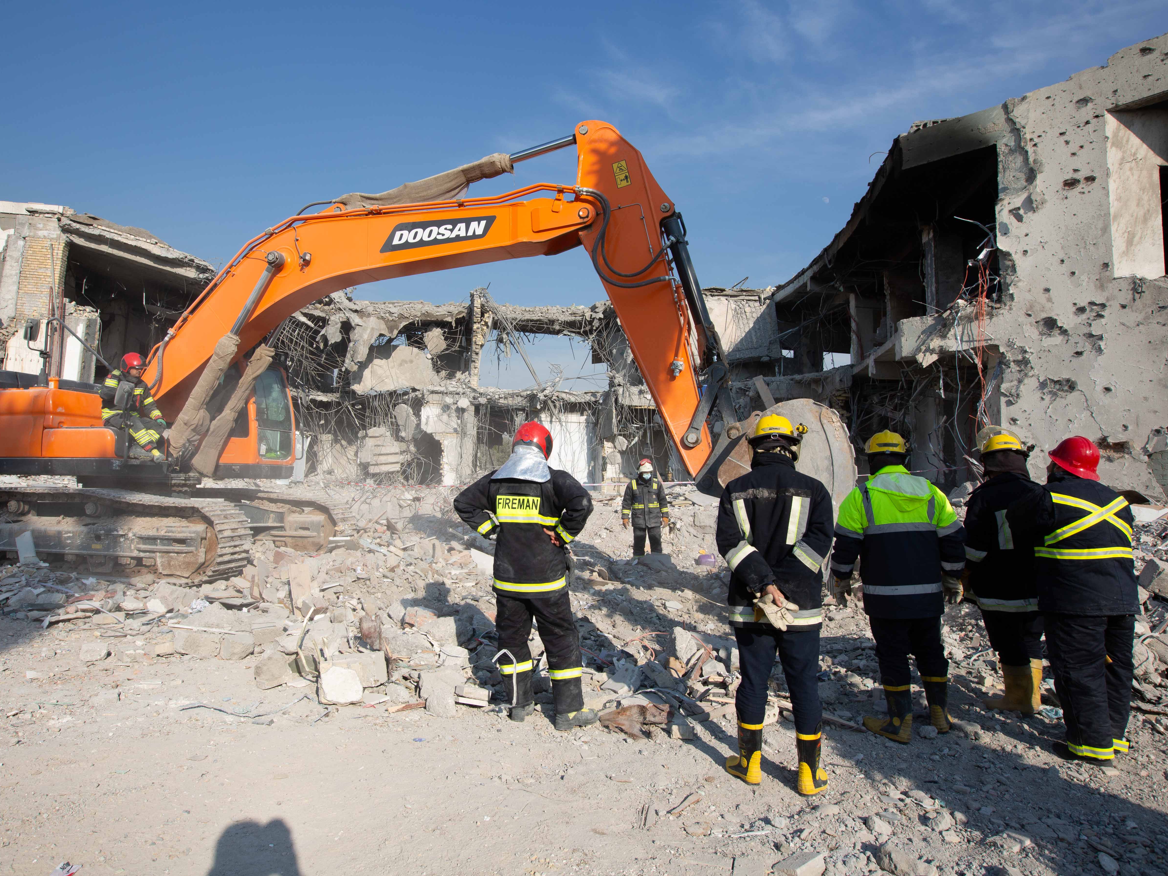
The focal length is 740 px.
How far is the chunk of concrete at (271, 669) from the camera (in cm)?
458.2
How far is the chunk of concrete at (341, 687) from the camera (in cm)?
437.1
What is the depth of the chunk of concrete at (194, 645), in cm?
519.1
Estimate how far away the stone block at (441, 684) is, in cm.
442.6
